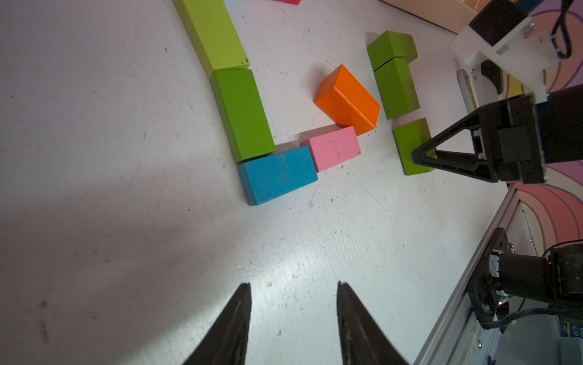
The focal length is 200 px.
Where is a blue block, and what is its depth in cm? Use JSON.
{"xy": [272, 175], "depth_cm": 14.8}
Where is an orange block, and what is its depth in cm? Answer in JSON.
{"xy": [345, 100], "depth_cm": 18.4}
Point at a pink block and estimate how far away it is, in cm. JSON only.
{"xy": [335, 147], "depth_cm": 18.6}
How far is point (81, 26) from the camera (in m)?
0.12
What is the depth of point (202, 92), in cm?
14.5
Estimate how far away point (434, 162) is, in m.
0.24
